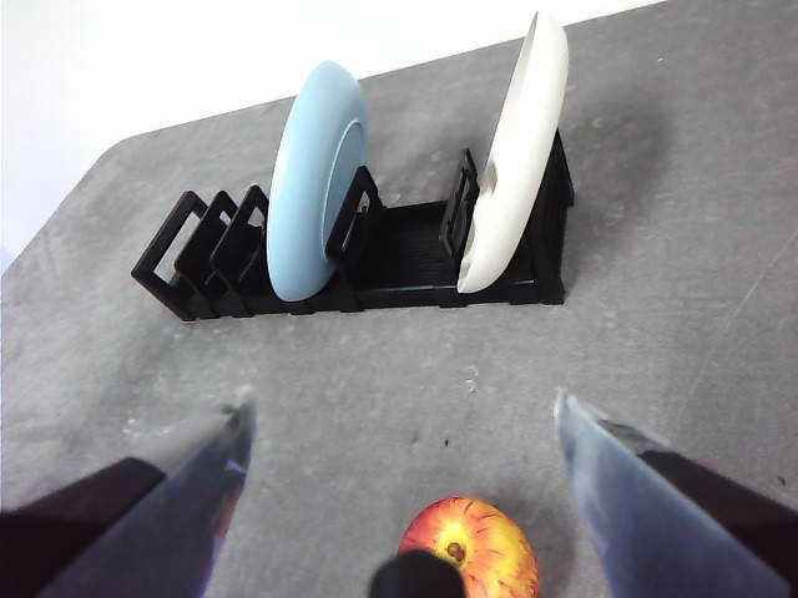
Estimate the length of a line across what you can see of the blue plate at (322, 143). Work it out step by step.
Real size ≈ 18.3 cm
Edges: (280, 297), (347, 71)
Size in pixels = √((347 - 280)² + (297 - 71)²) = 236 px
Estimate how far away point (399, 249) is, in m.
0.53
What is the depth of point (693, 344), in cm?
37.0
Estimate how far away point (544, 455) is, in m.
0.36
